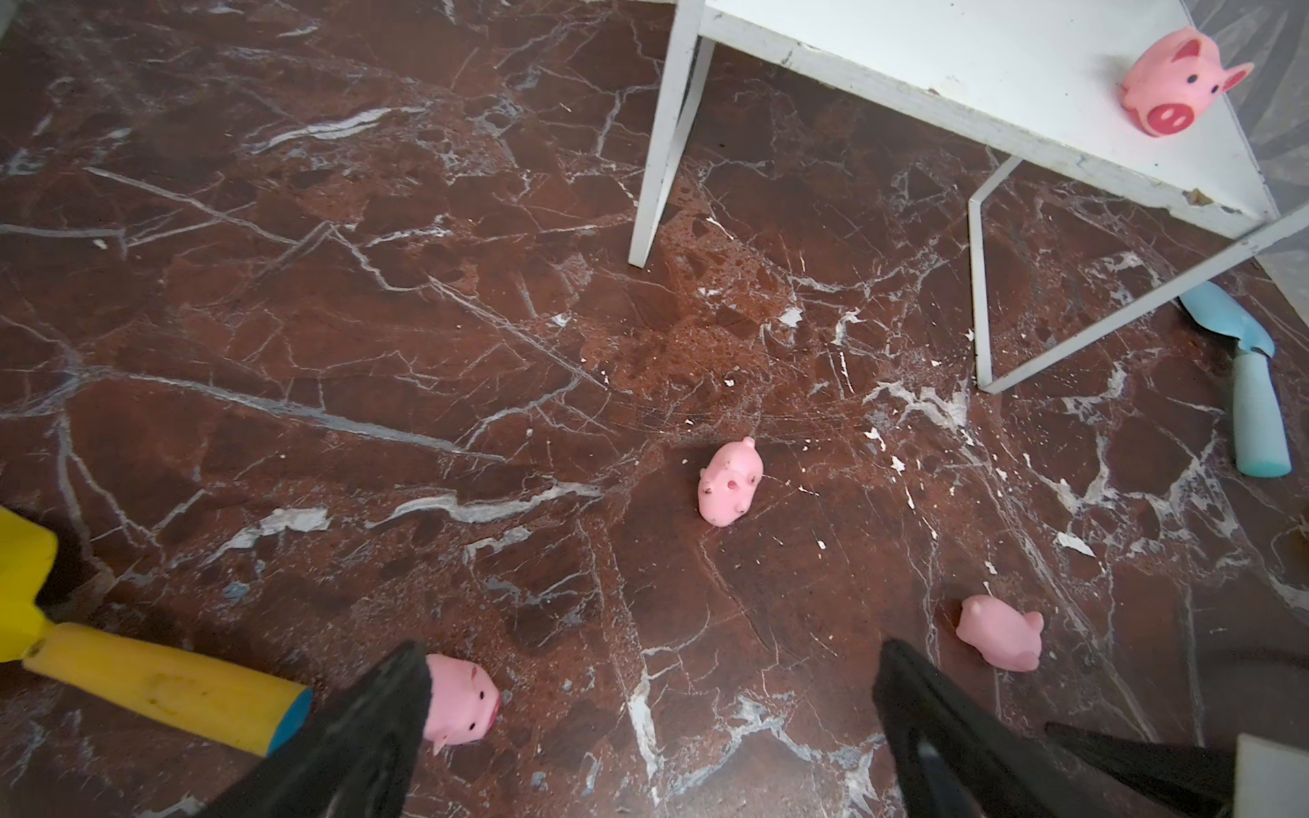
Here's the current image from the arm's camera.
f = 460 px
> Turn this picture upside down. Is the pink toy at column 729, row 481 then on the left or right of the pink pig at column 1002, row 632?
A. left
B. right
B.
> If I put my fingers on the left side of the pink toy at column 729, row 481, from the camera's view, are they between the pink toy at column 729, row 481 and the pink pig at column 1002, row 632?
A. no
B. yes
A.
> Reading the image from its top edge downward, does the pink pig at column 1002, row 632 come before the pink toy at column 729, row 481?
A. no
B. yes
A.
